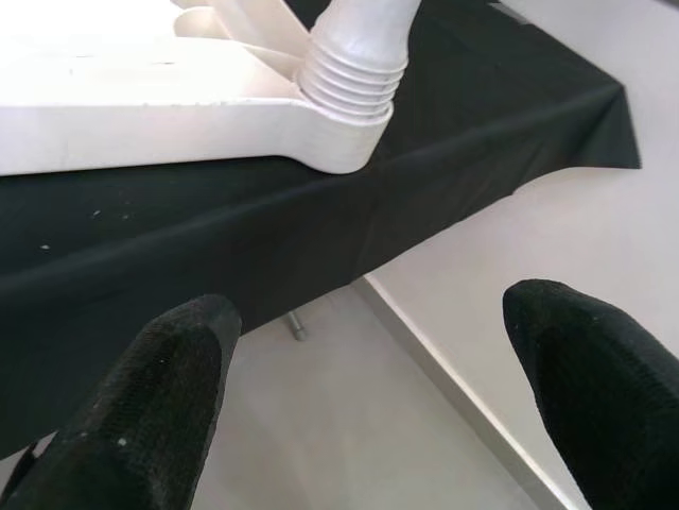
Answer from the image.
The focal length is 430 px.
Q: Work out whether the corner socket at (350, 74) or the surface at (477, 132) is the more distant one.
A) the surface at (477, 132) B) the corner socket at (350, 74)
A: A
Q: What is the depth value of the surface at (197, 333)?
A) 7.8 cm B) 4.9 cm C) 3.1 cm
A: A
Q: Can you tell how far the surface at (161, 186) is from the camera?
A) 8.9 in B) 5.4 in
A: A
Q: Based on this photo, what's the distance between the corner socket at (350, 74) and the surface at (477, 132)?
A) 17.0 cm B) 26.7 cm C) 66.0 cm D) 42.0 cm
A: A
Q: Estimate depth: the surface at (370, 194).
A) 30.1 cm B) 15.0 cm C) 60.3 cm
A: A
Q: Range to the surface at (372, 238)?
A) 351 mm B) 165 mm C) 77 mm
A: A
